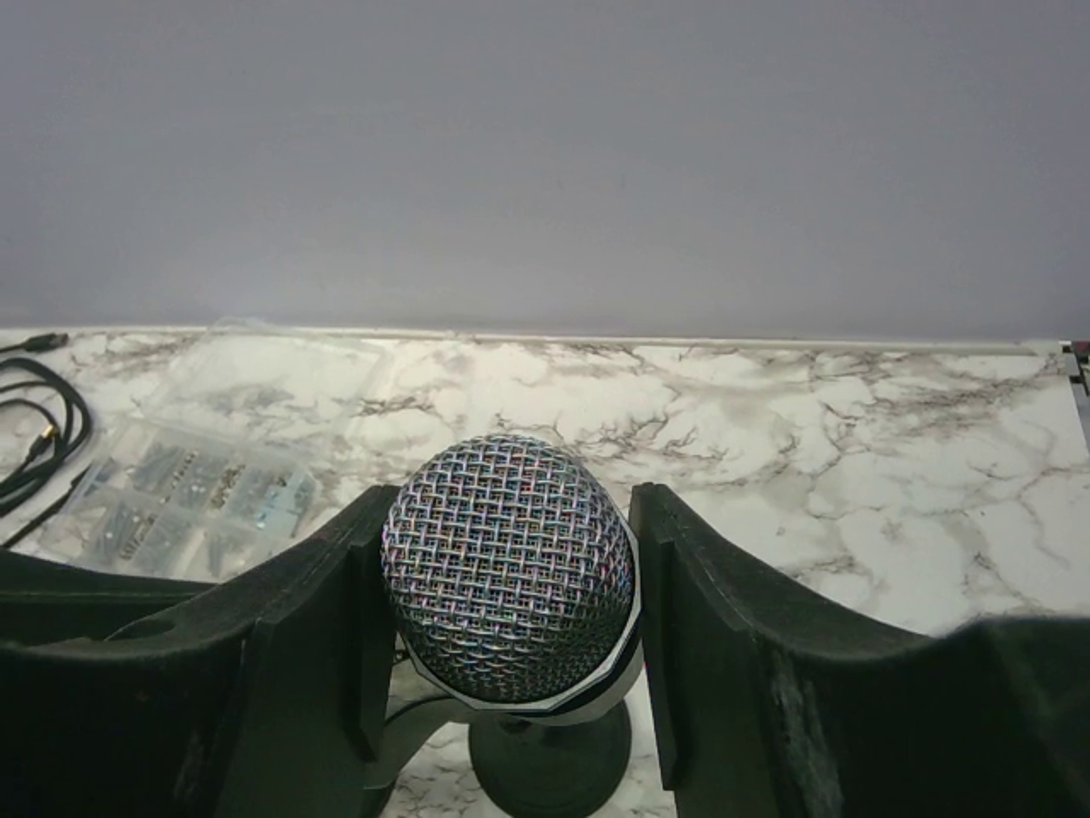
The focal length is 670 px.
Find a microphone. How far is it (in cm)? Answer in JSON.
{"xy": [508, 571], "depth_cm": 11.0}
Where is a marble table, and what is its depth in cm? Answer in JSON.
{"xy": [886, 428], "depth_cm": 52.7}
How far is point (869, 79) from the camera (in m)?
0.384
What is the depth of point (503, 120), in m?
0.443
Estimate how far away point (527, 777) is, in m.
0.435
